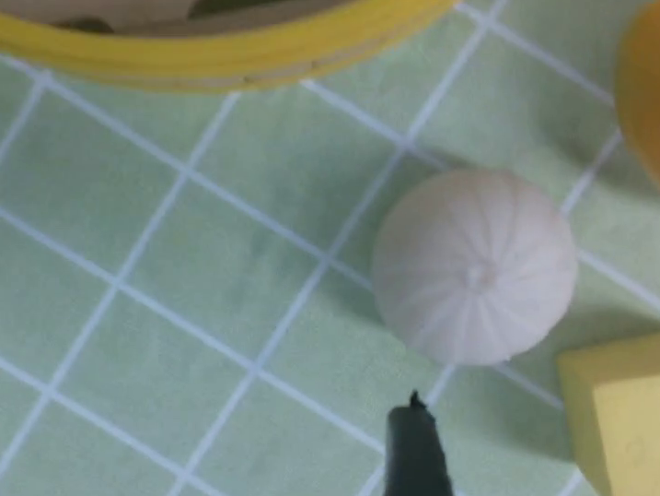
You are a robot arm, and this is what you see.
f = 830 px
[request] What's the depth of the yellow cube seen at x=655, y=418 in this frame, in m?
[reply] ~0.211 m
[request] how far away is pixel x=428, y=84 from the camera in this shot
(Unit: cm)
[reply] ~23.6 cm
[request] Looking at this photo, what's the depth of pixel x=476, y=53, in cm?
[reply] ~23.5 cm
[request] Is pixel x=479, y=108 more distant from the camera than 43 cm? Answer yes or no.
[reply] no
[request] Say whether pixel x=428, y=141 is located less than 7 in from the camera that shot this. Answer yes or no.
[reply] no
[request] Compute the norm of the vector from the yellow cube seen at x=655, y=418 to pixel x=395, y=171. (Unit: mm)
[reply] ~92 mm
